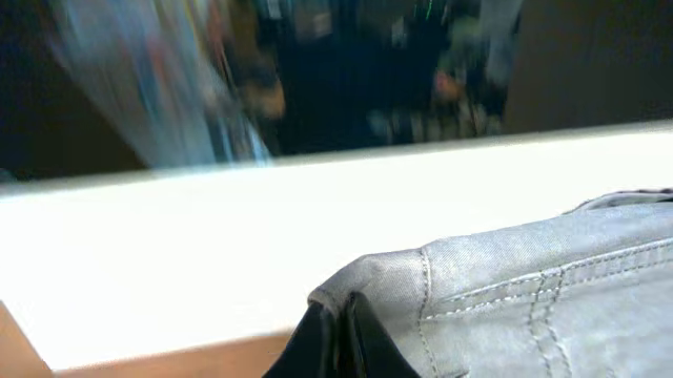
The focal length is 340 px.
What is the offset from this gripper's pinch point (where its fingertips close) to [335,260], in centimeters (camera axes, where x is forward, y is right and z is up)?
(61.6, -0.5, -11.5)

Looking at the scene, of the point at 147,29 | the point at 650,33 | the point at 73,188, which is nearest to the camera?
the point at 147,29

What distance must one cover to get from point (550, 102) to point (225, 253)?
704 millimetres

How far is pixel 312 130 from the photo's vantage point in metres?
0.598

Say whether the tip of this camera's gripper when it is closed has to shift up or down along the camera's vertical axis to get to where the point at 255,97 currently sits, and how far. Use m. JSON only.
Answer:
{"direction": "up", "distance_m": 0.184}

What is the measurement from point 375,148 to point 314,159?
115 millimetres

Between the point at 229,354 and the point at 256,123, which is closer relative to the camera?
the point at 256,123

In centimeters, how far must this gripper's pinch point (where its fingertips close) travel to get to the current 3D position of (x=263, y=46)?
51.3

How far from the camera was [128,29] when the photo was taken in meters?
0.483

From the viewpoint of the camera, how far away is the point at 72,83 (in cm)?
50.0

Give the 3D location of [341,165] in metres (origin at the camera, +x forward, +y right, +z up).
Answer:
(0.615, 0.004, 0.044)

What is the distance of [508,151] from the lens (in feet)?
2.184

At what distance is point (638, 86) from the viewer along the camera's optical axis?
0.704 meters

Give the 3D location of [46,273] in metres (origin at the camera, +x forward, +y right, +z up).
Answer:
(0.602, -0.521, -0.150)

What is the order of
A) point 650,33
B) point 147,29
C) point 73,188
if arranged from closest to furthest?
1. point 147,29
2. point 73,188
3. point 650,33

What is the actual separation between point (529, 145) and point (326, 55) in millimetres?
434

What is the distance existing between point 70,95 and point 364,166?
1.554 feet

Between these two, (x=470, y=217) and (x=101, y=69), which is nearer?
(x=101, y=69)

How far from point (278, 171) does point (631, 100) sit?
751mm

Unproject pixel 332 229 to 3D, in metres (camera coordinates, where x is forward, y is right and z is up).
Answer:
(0.673, -0.012, -0.078)

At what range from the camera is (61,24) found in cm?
46.7

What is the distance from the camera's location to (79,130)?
52.9 cm

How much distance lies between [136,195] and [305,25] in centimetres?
39.4

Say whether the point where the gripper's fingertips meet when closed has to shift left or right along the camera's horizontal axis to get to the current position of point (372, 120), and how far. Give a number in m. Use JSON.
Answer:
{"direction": "right", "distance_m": 0.061}

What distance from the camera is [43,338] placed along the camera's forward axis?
0.665 meters

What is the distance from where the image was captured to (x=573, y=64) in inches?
25.57
